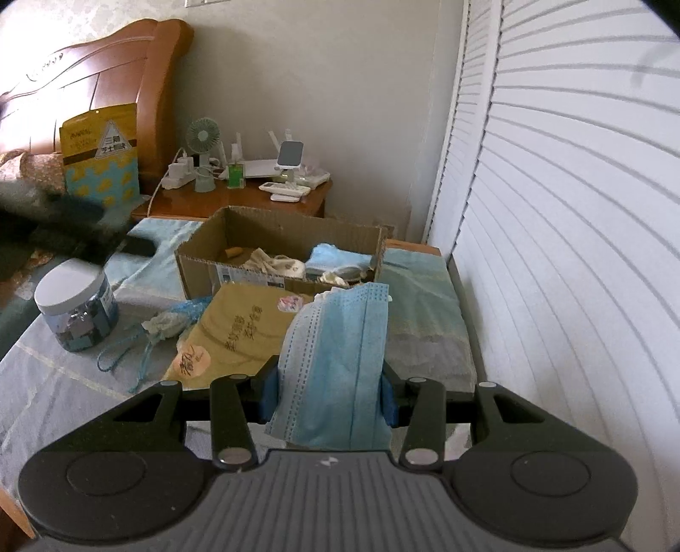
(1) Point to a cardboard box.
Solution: <199, 271>
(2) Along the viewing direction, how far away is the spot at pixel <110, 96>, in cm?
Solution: 75.0 cm
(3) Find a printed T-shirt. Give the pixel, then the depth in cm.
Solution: I don't see any printed T-shirt in this image.
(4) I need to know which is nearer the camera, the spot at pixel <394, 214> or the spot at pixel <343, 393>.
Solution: The spot at pixel <343, 393>
